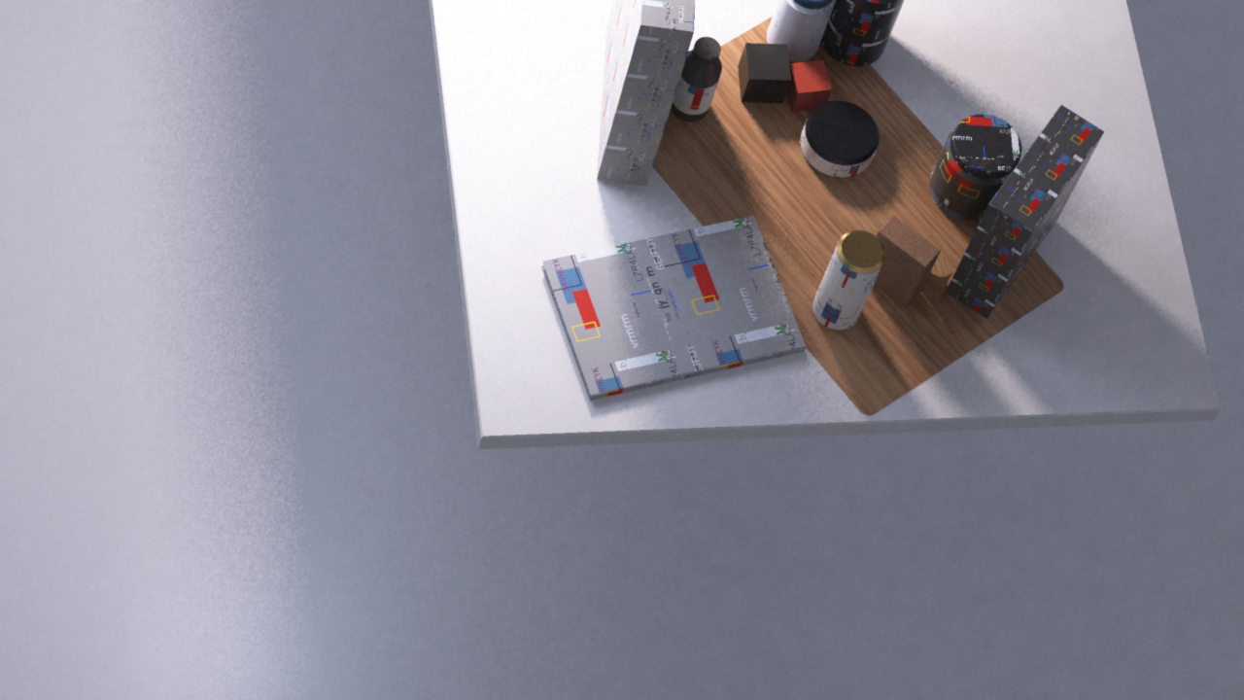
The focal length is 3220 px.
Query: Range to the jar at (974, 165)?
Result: Approx. 3.53m
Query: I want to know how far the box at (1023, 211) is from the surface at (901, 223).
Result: Approx. 0.15m
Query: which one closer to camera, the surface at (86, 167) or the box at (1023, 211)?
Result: The box at (1023, 211)
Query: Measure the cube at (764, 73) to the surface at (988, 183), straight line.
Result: Approx. 0.28m
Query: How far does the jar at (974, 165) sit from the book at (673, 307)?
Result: Approx. 0.37m
